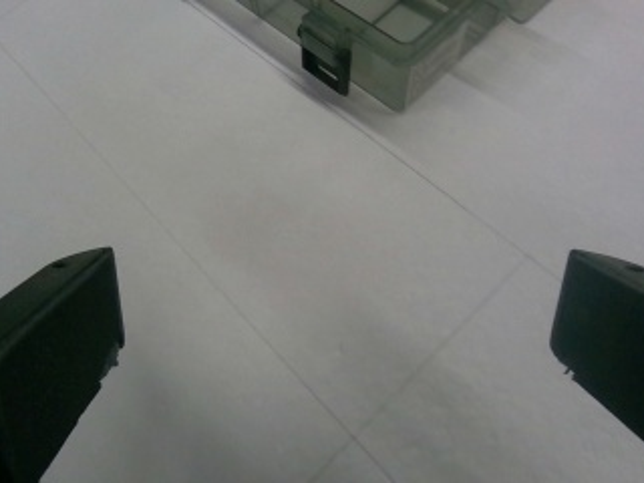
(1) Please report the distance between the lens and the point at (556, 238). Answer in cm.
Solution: roughly 17.2 centimetres
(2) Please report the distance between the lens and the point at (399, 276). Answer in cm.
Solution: roughly 17.1 centimetres
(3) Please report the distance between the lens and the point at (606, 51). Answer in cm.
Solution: roughly 20.1 centimetres
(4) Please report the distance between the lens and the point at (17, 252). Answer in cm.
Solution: roughly 18.9 centimetres
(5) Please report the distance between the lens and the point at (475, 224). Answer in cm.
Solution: roughly 17.6 centimetres
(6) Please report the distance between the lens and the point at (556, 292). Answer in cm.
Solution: roughly 16.4 centimetres
